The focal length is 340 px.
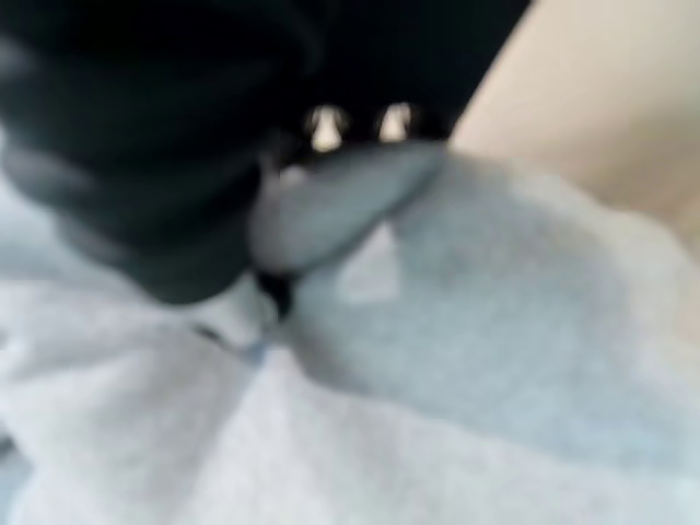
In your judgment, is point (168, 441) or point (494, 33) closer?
point (494, 33)

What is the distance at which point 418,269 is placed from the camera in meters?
0.119

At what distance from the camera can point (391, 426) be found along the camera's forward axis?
0.108 meters

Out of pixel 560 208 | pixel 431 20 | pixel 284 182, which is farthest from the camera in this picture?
pixel 560 208

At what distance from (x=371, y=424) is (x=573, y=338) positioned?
0.072 meters

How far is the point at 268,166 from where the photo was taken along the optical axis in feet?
0.312

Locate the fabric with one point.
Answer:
(492, 328)

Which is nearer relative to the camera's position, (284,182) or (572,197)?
(284,182)

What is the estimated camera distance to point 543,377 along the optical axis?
0.362 feet

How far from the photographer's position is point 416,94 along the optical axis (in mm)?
80

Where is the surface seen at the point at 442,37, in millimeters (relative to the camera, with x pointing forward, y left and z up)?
(68, -22, 48)

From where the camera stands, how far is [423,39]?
68 millimetres

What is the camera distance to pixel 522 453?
10.5 centimetres

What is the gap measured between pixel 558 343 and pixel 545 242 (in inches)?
1.40

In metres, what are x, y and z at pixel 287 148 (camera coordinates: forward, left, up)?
(0.105, 0.014, 0.040)

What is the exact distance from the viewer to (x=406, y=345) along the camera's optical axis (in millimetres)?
114

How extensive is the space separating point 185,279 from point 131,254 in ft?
0.044

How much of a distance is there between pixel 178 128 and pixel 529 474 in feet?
0.408
